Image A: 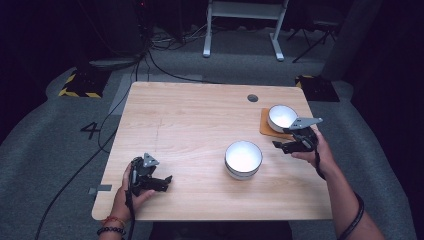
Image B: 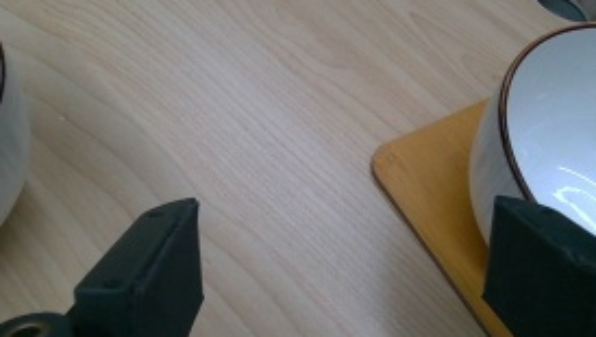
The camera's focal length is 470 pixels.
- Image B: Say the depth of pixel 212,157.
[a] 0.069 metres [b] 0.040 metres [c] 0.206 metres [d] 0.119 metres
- c
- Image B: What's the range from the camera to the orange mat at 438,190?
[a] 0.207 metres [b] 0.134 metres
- a
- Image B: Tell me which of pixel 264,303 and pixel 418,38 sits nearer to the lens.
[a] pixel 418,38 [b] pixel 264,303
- b
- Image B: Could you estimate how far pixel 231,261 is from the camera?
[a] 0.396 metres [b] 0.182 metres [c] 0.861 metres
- b
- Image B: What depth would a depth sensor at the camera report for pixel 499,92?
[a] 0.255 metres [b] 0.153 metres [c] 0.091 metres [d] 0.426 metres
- b
